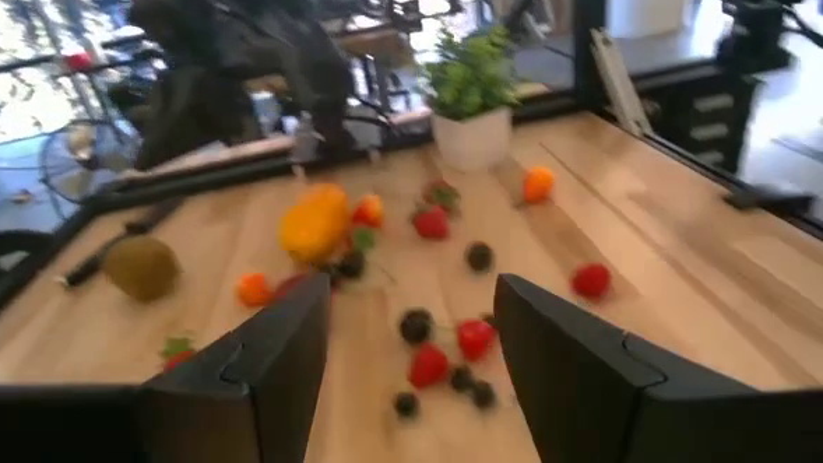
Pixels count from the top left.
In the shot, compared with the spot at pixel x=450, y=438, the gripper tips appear higher.
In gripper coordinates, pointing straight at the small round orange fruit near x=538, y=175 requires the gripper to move down.
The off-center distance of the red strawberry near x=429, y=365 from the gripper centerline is 0.020 meters right.
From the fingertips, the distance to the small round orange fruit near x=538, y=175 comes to 0.369 meters.
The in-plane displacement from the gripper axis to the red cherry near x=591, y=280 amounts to 0.138 meters right and 0.094 meters down.
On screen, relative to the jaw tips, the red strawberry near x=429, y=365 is lower.
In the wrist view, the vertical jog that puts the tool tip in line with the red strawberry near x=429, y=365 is 0.124 meters down.
